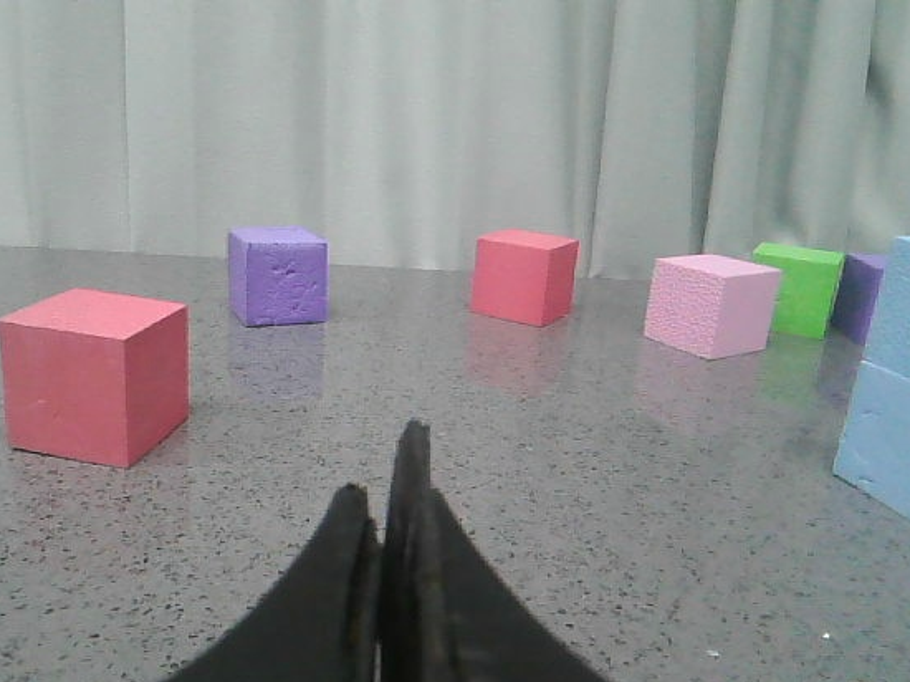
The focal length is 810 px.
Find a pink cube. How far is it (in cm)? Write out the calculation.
Pixel: (95, 363)
Edges: (4, 378), (187, 378)
Span in the image = 187 - 4 = 183 px
True span ≈ 8.1 cm
Depth = focal length × true span / span in the image = 810 × 8.1 / 183 = 35.9 cm
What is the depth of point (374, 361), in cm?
52.2
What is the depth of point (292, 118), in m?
0.748
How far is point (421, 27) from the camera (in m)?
0.728
